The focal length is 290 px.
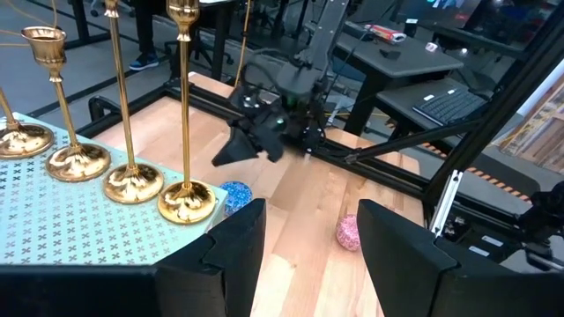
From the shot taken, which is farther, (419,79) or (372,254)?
(419,79)

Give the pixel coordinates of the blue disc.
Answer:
(234, 195)

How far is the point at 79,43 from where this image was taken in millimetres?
2653

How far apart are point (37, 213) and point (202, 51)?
9.105ft

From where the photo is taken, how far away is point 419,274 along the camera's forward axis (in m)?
0.065

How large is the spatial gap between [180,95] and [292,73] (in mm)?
411

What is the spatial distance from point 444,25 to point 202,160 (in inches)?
43.24

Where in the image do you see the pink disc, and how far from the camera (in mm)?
(347, 232), 524 mm

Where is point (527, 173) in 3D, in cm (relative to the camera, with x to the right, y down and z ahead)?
(248.0, 13.0, 288.2)

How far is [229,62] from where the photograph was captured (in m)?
3.053

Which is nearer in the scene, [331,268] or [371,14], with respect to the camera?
[331,268]

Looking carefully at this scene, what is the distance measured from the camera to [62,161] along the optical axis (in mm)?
338

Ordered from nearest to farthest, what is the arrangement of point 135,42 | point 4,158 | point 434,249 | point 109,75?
point 434,249 < point 4,158 < point 109,75 < point 135,42

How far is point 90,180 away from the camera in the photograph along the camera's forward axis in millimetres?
342

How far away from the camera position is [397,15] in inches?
37.90

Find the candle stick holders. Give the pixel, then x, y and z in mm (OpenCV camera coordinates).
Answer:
(186, 202), at (-115, 48, 334)

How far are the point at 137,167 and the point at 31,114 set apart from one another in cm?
216.9

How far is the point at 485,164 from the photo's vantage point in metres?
2.677

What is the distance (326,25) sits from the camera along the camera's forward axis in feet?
1.762

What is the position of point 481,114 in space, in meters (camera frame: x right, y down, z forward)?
(0.383, -0.092, 0.549)
